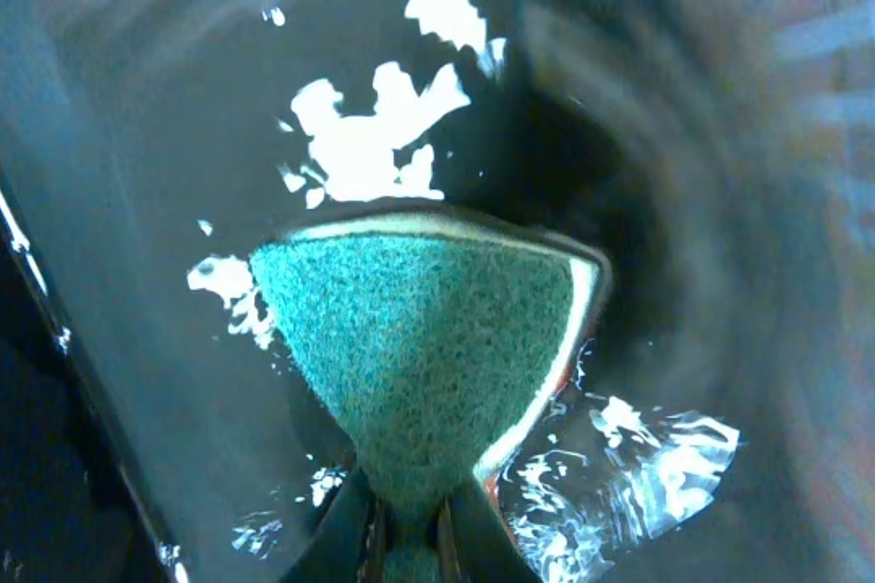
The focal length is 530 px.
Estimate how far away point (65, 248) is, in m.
0.10
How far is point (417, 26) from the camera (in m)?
0.08
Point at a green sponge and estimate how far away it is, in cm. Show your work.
Pixel: (430, 308)
Opposite edges: (323, 402), (567, 254)
Span in pixels = sqrt((567 - 323)^2 + (402 - 254)^2) = 285 px
Actual span: about 4.2 cm
Depth = focal length * actual span / span in pixels = 530 * 4.2 / 285 = 7.8 cm
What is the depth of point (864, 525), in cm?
10.1
